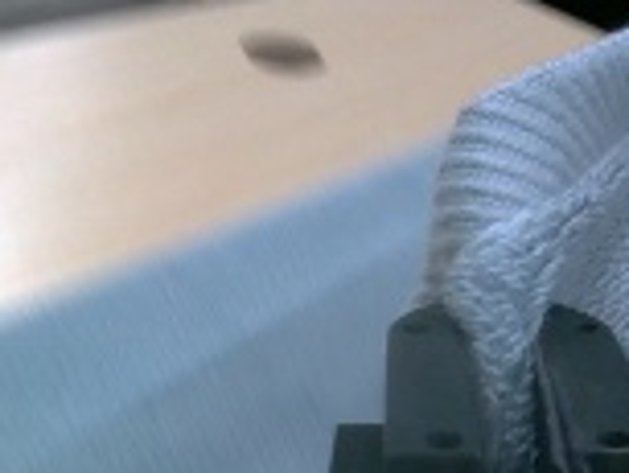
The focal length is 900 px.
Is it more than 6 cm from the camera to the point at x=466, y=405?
yes
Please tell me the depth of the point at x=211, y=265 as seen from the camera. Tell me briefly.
The range from the camera to the point at x=211, y=265 is 38.1 cm.
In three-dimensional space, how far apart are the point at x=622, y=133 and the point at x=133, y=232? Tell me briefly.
From the point at x=622, y=133 to the point at x=133, y=232 it is 28.4 cm.
